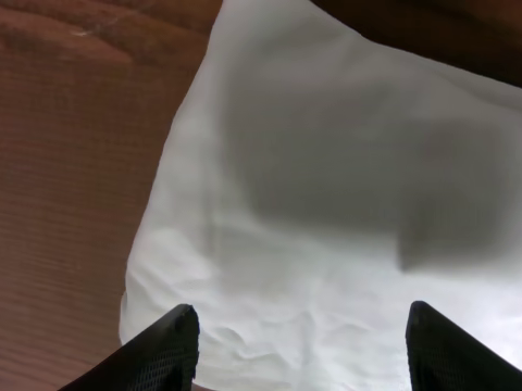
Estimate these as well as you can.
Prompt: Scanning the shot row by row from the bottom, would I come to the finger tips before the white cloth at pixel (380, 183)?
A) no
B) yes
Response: B) yes

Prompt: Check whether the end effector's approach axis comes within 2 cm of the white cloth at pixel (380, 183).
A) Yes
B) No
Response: B) No

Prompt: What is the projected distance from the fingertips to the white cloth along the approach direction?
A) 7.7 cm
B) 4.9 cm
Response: B) 4.9 cm

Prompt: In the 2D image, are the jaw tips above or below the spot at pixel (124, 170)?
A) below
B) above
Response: A) below

